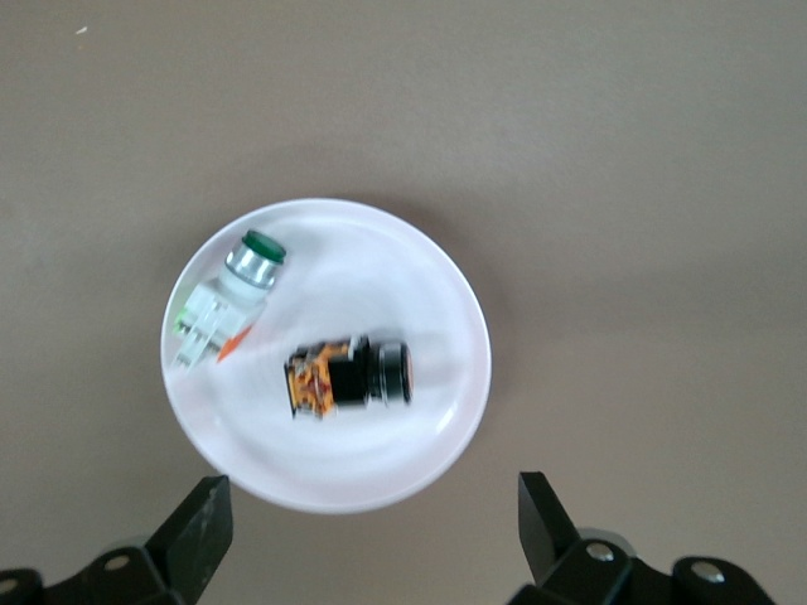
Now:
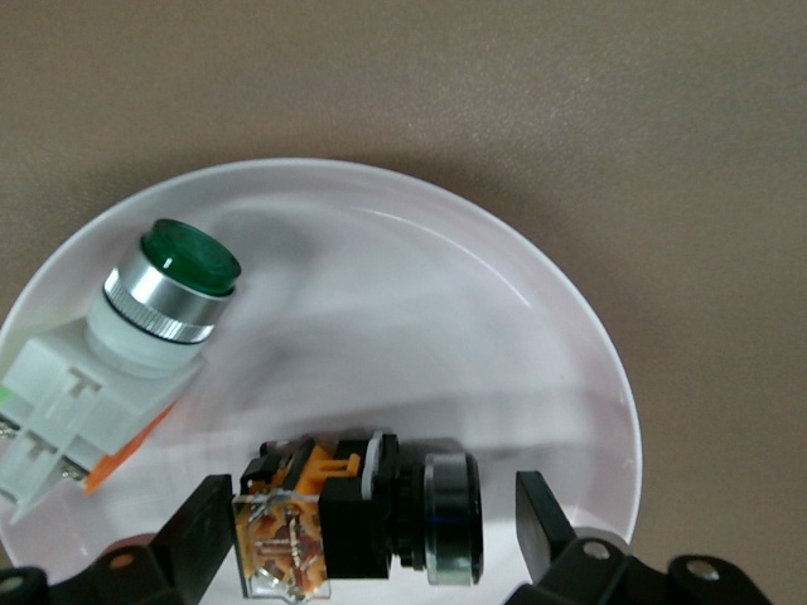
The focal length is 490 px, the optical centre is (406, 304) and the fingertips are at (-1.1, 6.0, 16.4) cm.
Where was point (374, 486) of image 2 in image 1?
[354, 354]
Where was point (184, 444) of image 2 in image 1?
[256, 349]
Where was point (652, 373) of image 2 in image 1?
[503, 316]
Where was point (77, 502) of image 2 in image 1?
[209, 373]
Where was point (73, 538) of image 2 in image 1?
[205, 396]
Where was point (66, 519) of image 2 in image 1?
[203, 385]
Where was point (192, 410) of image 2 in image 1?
[261, 330]
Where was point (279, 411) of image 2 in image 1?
[306, 328]
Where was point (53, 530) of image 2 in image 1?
[196, 391]
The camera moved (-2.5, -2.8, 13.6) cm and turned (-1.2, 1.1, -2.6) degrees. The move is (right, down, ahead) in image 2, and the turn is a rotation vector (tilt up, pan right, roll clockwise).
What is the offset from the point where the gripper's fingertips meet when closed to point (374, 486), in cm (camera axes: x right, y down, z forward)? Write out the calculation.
In image 1: (354, 354)
Lens distortion: small
With the camera's turn undone = (354, 354) rotated by (1.2, -1.1, 2.6) degrees = (343, 341)
Shift in y = 341 − 486 = -145 px
Pixels from centre = 341 − 304 = 37 px
Depth = (focal length × move down − pixels from centre × move ahead) / shift = (490 × (-2.8) − 37 × 13.6) / (-145) = (-1372 − 503.2) / (-145) = -1875.2 / (-145) = 12.9 cm
Right of the camera = (x − centre x) × depth / focal length = (374 − 406) × 12.9 / 490 = -0.8 cm
Down from the camera = (y − centre y) × depth / focal length = (486 − 304) × 12.9 / 490 = 4.8 cm
From the fingertips = (right, down, depth) − fingertips = (-0.8, 4.8, 12.9) − (-1.1, 6.0, 16.4) = (0.3, -1.2, -3.5) cm
Would the fingertips close on that exact spot? maybe
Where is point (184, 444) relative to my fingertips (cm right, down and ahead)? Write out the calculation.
In image 1: (256, 349)
Lens distortion: small
With the camera's turn undone = (256, 349) rotated by (1.2, -1.1, 2.6) degrees = (244, 332)
Shift in y = 332 − 444 = -112 px
Pixels from centre = 332 − 304 = 28 px
Depth = (focal length × move down − pixels from centre × move ahead) / shift = (490 × (-2.8) − 28 × 13.6) / (-112) = (-1372 − 380.8) / (-112) = -1752.8 / (-112) = 15.7 cm
Right of the camera = (x − centre x) × depth / focal length = (184 − 406) × 15.7 / 490 = -7.1 cm
Down from the camera = (y − centre y) × depth / focal length = (444 − 304) × 15.7 / 490 = 4.5 cm
From the fingertips = (right, down, depth) − fingertips = (-7.1, 4.5, 15.7) − (-1.1, 6.0, 16.4) = (-6.0, -1.5, -0.7) cm
Would the fingertips close on that exact spot? no
